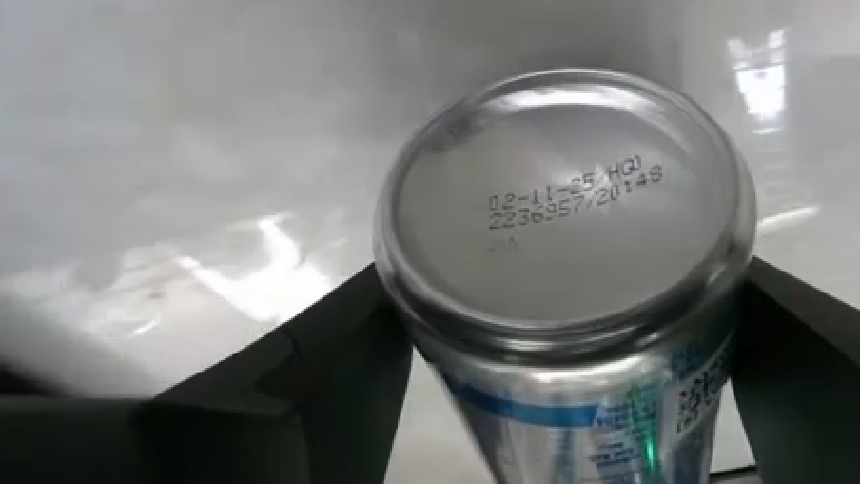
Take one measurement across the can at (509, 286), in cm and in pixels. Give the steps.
Real size ≈ 4.5 cm
Edge pixels: (385, 286), (737, 286)
Size in the image = 737 - 385 = 352 px
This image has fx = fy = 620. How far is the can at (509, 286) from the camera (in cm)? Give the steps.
Distance = focal length × real size / size in the image = 620 × 4.5 / 352 = 7.9 cm
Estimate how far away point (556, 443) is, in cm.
8.3
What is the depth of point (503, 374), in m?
0.076
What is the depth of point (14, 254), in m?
0.132
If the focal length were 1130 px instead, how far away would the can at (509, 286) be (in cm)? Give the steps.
Distance = focal length × real size / size in the image = 1130 × 4.5 / 352 = 14.4 cm
